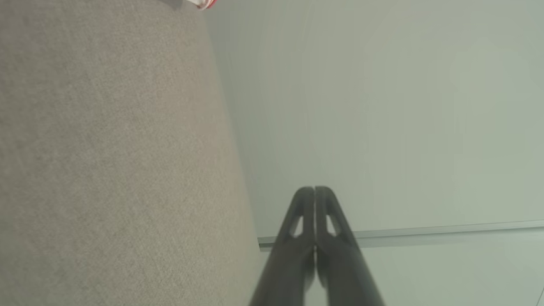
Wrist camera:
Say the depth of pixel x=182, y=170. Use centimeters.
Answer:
29.1 cm
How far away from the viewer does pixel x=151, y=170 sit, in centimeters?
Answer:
24.7 cm
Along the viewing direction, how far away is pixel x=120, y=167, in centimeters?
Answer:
21.5 cm
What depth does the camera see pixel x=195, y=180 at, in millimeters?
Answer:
315 mm
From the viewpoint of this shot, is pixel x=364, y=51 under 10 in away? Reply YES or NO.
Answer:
NO
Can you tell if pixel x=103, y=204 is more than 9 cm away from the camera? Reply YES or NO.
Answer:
YES
